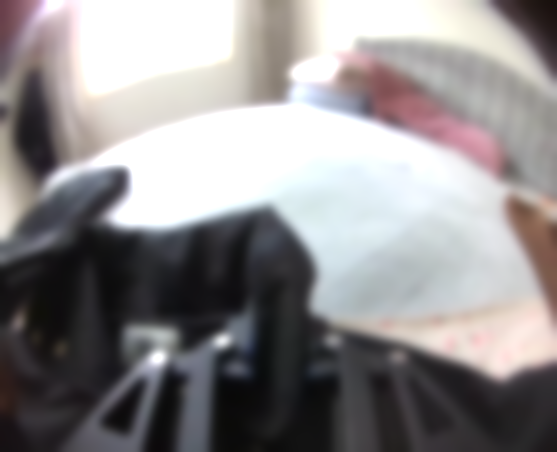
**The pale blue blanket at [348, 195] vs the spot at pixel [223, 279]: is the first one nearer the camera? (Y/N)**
N.

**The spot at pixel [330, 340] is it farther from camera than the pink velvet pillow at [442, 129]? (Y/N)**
N.

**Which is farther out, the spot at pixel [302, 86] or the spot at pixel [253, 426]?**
The spot at pixel [302, 86].

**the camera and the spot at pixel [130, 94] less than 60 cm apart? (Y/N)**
N.

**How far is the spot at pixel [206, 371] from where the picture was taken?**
5.9 cm.

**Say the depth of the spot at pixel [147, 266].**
17.2 cm.

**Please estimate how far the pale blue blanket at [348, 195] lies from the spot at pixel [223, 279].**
24.2 cm.

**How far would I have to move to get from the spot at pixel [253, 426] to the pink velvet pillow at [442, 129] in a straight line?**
113.4 cm.

